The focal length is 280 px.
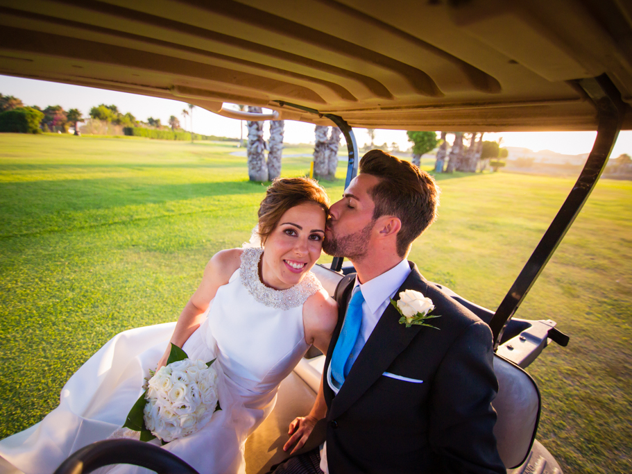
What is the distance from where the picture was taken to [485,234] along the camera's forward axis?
982cm

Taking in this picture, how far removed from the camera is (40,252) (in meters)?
5.26

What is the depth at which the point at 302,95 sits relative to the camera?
1.88 metres

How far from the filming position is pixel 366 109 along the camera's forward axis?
2022mm

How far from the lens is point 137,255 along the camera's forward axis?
18.5 feet

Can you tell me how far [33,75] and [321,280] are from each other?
229cm

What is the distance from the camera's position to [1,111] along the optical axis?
1730cm

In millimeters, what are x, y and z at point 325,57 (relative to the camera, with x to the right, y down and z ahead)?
(39, -751, 1186)

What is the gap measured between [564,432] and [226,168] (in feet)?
67.5

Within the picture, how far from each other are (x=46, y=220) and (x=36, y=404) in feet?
21.8

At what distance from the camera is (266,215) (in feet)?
6.33

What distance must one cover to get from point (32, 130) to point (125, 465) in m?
29.7

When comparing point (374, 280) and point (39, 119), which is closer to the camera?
point (374, 280)

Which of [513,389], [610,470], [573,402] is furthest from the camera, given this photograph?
[573,402]

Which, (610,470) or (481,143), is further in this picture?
(481,143)

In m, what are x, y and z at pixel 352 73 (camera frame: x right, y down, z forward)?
(0.19, -0.84, 1.47)

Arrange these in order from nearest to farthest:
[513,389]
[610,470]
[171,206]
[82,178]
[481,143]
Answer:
[513,389] < [610,470] < [171,206] < [82,178] < [481,143]

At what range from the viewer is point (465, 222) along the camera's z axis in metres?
11.2

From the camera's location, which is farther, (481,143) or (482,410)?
(481,143)

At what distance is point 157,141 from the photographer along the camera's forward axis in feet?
122

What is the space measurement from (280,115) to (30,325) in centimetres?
389

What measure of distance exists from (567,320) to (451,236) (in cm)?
469

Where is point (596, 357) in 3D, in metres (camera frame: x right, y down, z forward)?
(3.76, 1.62, 3.91)
